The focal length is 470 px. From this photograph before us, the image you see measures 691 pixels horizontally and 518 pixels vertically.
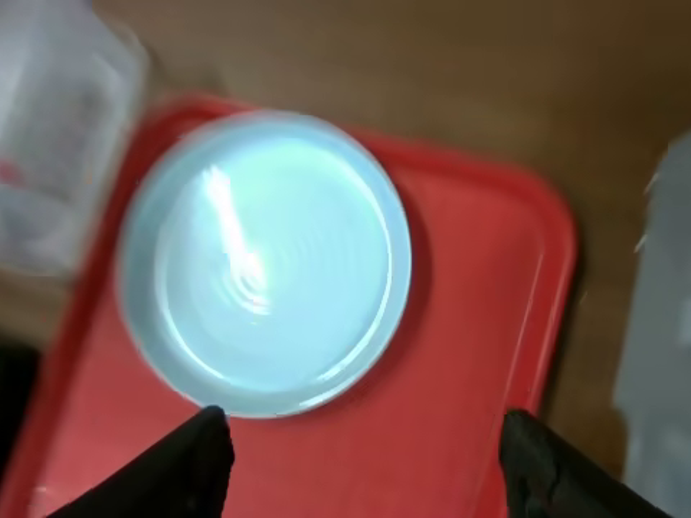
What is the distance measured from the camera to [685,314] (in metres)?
0.212

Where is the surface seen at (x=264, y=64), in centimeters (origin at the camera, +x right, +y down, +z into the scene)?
(-5.8, -13.9, 33.4)

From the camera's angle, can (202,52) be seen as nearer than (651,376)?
No

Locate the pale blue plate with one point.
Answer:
[268, 259]

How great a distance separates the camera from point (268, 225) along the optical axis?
0.311m

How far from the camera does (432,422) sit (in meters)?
0.277

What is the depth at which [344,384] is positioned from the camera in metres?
0.277

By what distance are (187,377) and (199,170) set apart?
135mm

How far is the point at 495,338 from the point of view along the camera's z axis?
27.7cm

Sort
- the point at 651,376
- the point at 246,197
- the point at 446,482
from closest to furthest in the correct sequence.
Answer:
the point at 651,376 < the point at 446,482 < the point at 246,197

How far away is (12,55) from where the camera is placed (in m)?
0.246

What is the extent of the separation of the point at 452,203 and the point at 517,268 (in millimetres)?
56

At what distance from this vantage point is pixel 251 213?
1.030ft

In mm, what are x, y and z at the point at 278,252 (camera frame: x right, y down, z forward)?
(-43, -4, 307)

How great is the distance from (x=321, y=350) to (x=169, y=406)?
0.108 m

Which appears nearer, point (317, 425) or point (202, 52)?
point (317, 425)

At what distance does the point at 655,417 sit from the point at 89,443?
33.6cm

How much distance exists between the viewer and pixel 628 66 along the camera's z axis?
0.938 feet
